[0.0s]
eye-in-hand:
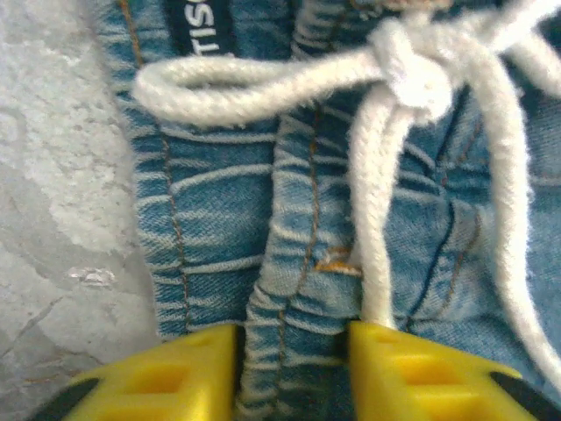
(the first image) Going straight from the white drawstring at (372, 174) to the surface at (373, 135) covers 0.8 cm.
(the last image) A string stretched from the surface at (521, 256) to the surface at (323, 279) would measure 4.8 cm.
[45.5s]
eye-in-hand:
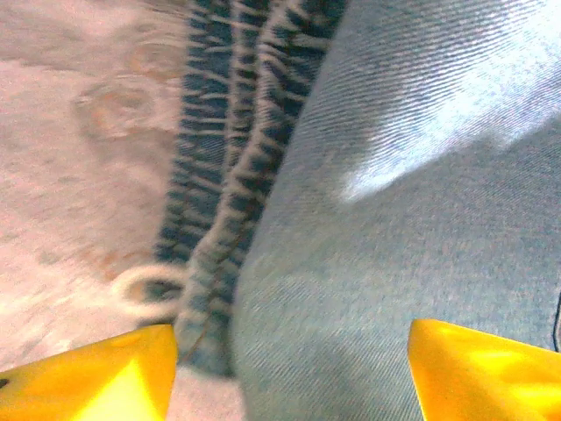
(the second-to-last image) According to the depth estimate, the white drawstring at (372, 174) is 7.3 cm from the camera.
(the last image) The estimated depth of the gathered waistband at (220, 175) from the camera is 13.8 cm.
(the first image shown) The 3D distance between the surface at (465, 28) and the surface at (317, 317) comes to 7.1 cm.
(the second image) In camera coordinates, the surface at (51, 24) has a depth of 12.4 cm.
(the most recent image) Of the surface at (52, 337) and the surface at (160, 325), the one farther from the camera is the surface at (52, 337).
